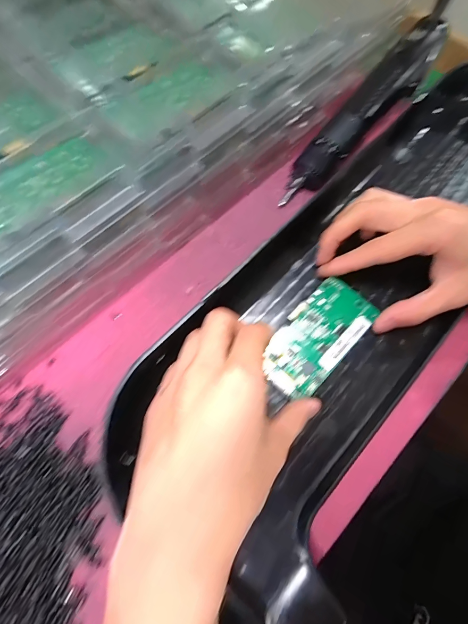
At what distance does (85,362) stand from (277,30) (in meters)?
0.29

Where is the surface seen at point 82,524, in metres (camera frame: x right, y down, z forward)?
(-0.094, 0.132, 0.210)

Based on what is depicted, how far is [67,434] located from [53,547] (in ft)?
0.21

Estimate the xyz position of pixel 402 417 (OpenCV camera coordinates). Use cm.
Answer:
(12.2, 7.7, 24.5)

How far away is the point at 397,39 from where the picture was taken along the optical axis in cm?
32.1

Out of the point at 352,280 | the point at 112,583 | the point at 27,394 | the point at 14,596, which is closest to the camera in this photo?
the point at 112,583

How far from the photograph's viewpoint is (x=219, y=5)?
0.931ft

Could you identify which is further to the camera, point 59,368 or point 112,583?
point 59,368

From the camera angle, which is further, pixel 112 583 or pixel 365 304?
pixel 365 304

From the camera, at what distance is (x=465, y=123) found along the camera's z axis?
1.118 feet

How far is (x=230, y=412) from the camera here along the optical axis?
6.72 inches

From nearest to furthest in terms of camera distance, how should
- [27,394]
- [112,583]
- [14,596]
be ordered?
[112,583]
[14,596]
[27,394]

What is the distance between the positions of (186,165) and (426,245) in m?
0.17

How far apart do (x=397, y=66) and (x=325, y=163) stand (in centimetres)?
12.4

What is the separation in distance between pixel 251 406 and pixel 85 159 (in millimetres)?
200

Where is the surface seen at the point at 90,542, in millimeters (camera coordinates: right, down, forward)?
(-88, 142, 208)

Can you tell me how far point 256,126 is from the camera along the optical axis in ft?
0.84

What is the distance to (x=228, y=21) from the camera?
0.28 meters

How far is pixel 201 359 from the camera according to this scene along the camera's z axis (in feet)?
0.61

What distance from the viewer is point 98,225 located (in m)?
0.21

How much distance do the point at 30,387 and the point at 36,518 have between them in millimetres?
84

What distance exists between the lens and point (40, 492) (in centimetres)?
20.9
